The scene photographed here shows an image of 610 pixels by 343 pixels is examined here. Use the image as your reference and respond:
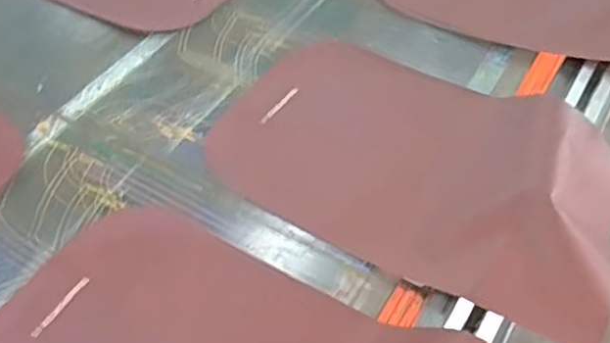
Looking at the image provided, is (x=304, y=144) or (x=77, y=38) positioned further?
(x=77, y=38)

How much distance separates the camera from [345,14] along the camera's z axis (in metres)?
1.22

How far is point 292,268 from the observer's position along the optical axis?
0.84m

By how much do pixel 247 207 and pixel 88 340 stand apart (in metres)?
0.28

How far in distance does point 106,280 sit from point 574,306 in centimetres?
56.3

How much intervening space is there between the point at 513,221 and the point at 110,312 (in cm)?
52.7

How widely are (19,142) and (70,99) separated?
0.362 ft

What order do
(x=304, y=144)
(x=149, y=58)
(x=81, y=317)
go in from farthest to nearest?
(x=149, y=58), (x=304, y=144), (x=81, y=317)

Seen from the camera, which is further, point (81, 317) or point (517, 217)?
point (517, 217)

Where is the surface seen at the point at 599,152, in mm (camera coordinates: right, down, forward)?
(418, -26, 981)

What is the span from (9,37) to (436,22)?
796 mm

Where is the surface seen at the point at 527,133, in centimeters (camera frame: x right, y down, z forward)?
(30.6, -5.2, 94.5)

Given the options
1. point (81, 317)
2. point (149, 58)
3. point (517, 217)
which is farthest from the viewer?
point (149, 58)

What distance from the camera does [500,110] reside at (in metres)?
0.99

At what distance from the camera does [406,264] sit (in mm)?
850

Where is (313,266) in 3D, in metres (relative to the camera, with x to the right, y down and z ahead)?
(0.008, 0.124, 0.841)

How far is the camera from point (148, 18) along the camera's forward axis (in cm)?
149.0

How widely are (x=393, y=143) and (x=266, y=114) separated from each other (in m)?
0.20

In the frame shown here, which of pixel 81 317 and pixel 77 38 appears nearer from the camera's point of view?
pixel 81 317

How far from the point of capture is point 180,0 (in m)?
1.49

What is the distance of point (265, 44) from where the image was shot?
1.12 metres

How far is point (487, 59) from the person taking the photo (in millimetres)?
1127

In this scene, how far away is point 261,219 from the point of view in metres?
0.89
